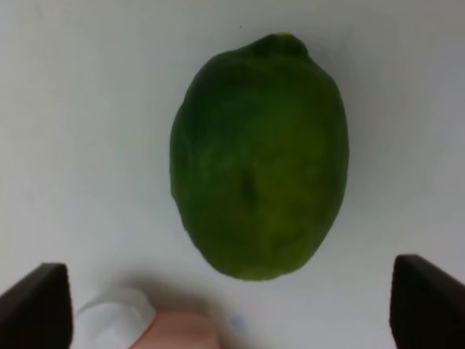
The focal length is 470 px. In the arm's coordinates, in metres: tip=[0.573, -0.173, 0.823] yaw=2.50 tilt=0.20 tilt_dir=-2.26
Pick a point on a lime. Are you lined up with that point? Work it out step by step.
Lime: at (261, 156)
Where the gripper would land: (226, 227)
Error right in the image: about 0.011 m
Error up in the image: about 0.025 m
Image right, in the arm's axes = (cos(yaw), sin(yaw)) = (cos(2.50), sin(2.50)) = (-0.801, 0.598)
Image up, in the arm's axes = (-sin(yaw), cos(yaw)) = (-0.598, -0.801)
Move = error right * image right + error up * image up = 0.011 * (-0.801, 0.598) + 0.025 * (-0.598, -0.801) = (-0.024, -0.013) m
Target = tip + move = (0.573, -0.173) + (-0.024, -0.013) = (0.549, -0.186) m
Distance to move = sqrt((-0.024)^2 + (-0.013)^2) = 0.027 m
Lined up (within 0.02 m)? 0.027 >= 0.02, so no
